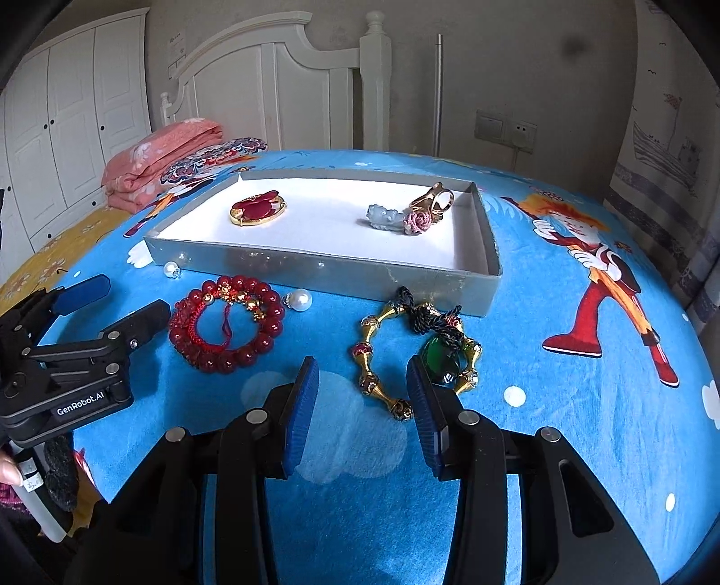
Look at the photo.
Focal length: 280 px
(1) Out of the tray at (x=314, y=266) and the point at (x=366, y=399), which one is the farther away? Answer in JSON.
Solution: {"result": "tray at (x=314, y=266)"}
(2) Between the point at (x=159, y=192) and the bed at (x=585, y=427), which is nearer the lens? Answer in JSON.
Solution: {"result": "bed at (x=585, y=427)"}
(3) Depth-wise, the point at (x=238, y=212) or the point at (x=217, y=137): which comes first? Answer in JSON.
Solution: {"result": "point at (x=238, y=212)"}
